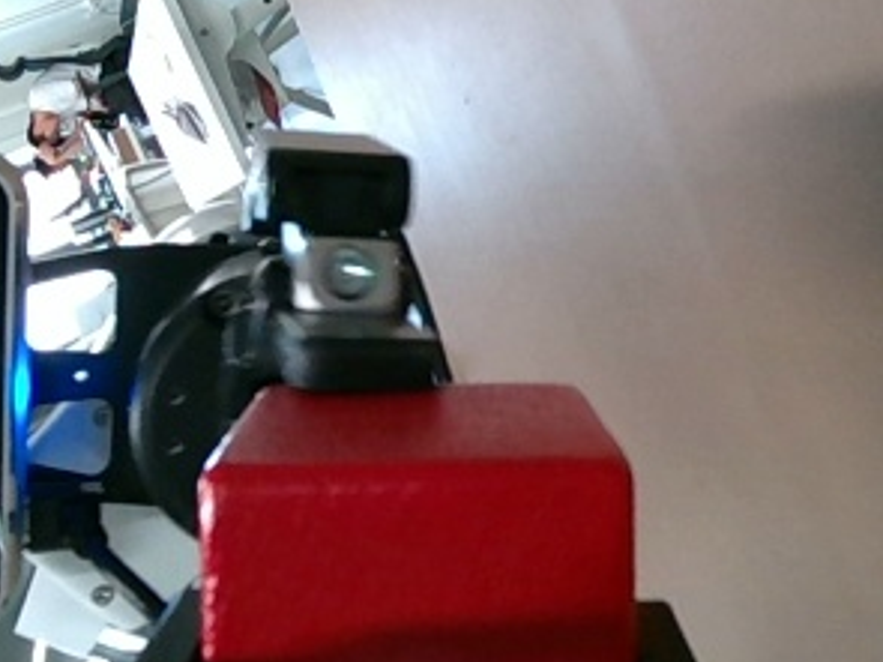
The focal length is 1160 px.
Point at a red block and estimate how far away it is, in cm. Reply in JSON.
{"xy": [417, 558], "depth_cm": 13.9}
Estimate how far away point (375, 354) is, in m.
0.18
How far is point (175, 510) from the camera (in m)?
0.29
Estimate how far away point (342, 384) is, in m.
0.18
